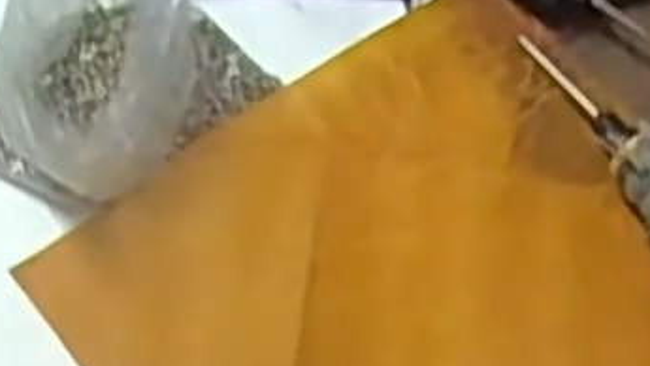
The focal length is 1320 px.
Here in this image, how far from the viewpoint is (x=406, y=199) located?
386 millimetres

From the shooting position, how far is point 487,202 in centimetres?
38.6

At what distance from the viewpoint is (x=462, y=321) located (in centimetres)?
36.3

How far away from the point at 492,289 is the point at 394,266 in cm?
2.7

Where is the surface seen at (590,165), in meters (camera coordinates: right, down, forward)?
(0.077, -0.005, 0.395)

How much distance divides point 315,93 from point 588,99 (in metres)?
0.08

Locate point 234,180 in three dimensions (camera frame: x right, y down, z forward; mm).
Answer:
(-27, -1, 387)

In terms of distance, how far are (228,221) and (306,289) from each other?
3.3 cm

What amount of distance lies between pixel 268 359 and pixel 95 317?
52 mm

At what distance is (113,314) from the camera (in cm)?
36.5

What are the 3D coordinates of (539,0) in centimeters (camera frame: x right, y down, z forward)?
(6.6, -5.6, 42.1)

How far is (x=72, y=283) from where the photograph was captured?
371 mm

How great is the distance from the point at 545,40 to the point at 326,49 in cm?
6.8

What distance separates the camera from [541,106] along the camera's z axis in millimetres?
408

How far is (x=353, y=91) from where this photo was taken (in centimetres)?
40.4

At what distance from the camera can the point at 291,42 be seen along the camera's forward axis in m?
0.42

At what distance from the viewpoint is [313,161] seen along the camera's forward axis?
1.284 ft
